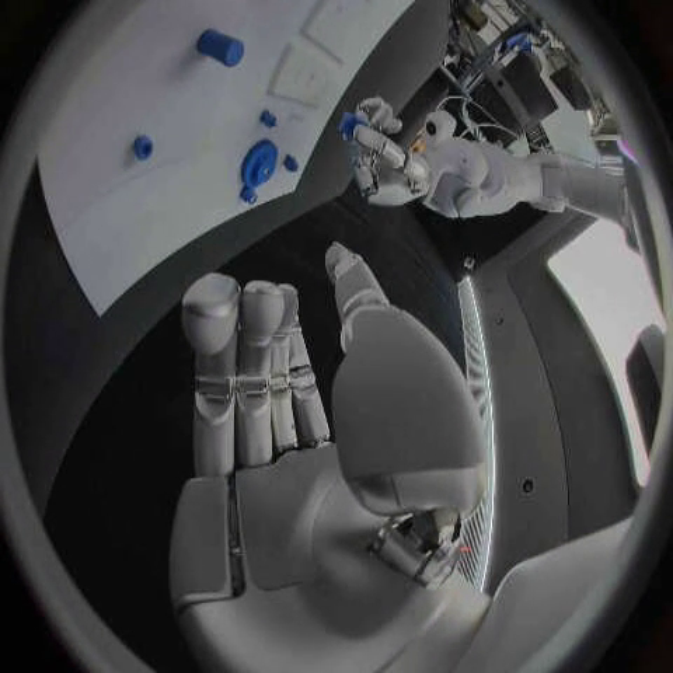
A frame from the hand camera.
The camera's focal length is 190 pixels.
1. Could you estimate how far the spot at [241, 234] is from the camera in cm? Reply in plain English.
It's 32.2 centimeters away.
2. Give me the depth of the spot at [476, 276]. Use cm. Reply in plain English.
That's 238.6 centimeters.
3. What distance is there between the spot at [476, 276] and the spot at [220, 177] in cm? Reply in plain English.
That's roughly 331.8 centimeters.
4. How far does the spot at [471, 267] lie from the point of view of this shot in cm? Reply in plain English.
About 246.0 centimeters.
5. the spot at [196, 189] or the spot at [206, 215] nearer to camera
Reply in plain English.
It looks like the spot at [196, 189] is nearer.
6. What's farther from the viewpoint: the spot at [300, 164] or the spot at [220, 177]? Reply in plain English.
The spot at [300, 164] is deeper.
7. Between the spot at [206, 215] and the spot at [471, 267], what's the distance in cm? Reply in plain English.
Around 340.4 centimeters.
